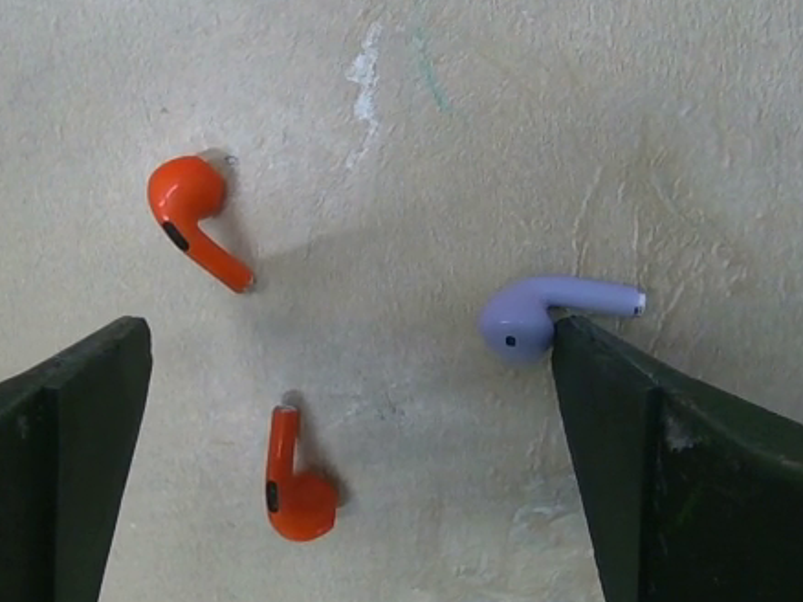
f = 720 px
> left or right of the jaws: the red-orange earbud at <187, 188>
[A] right [B] left
B
> Check the distance from my fingertips to the lilac earbud at <514, 320>.
[A] 3 cm [B] 6 cm
A
> how far do I still have to push forward to be even with the red-orange earbud at <187, 188>
Round it.
3 cm
